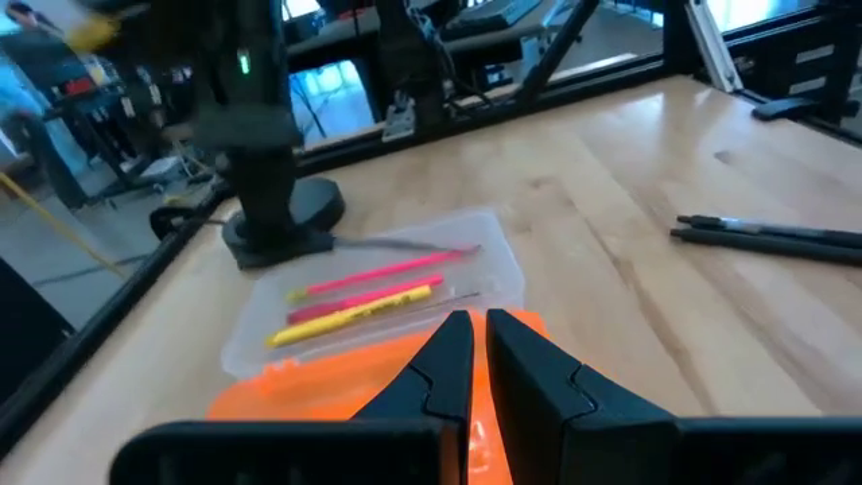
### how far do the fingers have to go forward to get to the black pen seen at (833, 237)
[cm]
Something like 17.3 cm.

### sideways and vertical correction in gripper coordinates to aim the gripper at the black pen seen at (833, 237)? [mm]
Move 251 mm to the right and 36 mm down.

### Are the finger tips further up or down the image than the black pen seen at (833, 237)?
In the image, the finger tips appear further down.

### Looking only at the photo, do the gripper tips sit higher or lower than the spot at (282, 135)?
The gripper tips are lower in the photo.

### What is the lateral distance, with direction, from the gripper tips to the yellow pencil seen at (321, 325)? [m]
Should be 0.101 m to the left.

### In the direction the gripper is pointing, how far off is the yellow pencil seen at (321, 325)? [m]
0.208 m in the pointing direction.

